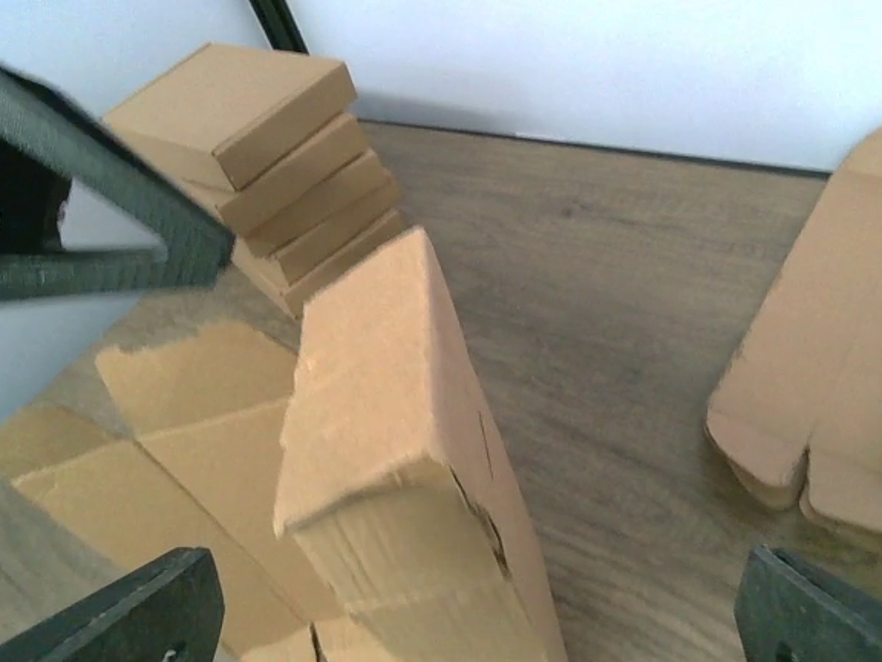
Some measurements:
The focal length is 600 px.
| lateral gap from the fingertips to the paper box near (x=400, y=498) | left by 1.7 cm |
| the paper box near (x=400, y=498) depth along approach from fingertips | 3.1 cm |
